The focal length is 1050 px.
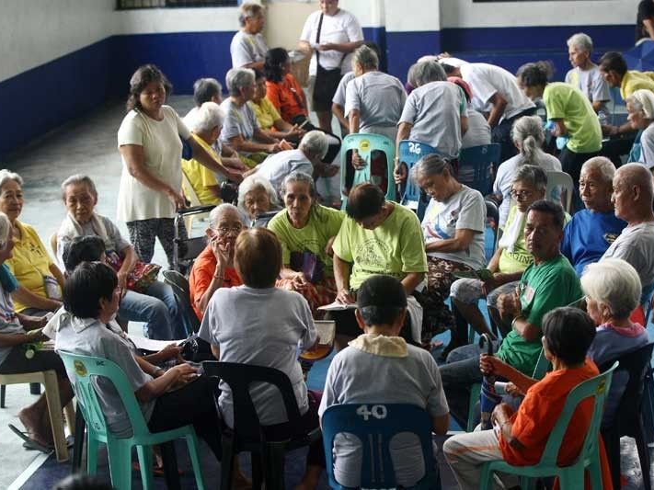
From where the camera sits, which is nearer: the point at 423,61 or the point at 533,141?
the point at 533,141

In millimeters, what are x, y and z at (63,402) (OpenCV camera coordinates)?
(-1259, 750, 5040)

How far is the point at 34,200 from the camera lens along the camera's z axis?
389 inches

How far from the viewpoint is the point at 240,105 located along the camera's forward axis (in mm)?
8118

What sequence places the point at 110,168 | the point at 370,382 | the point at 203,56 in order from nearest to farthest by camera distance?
the point at 370,382 < the point at 110,168 < the point at 203,56

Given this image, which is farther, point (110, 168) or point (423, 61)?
point (110, 168)

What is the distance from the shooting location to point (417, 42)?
13845 millimetres

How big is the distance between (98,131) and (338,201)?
5618 mm

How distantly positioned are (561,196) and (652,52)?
6489 mm

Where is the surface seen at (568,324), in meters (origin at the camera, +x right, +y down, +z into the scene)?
(0.84, 0.27, 3.64)

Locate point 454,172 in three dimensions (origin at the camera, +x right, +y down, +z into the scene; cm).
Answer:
(95, -54, 782)

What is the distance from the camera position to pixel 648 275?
4.84 m

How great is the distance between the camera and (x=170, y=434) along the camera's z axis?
4.25m

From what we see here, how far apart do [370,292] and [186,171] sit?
12.0ft

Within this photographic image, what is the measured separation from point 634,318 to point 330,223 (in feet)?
5.67

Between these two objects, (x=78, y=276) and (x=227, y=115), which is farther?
(x=227, y=115)

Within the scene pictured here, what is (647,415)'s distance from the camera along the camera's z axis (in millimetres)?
4829

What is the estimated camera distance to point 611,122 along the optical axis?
414 inches

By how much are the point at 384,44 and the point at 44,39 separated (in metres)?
4.44

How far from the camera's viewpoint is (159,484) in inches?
187

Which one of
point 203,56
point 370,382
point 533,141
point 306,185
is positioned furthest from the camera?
point 203,56

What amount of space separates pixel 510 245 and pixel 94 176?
6.17m

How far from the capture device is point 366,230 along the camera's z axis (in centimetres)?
533
